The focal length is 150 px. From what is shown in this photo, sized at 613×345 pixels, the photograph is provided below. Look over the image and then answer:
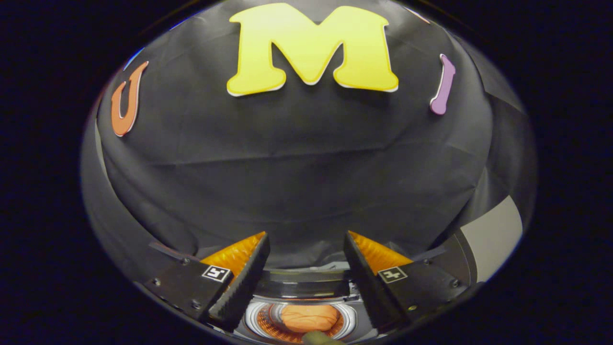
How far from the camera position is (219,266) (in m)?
0.075

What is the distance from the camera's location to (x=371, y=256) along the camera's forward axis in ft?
0.337

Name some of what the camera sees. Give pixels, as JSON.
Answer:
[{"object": "washing machine", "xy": [307, 292]}, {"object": "pale grey panel", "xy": [493, 235]}]
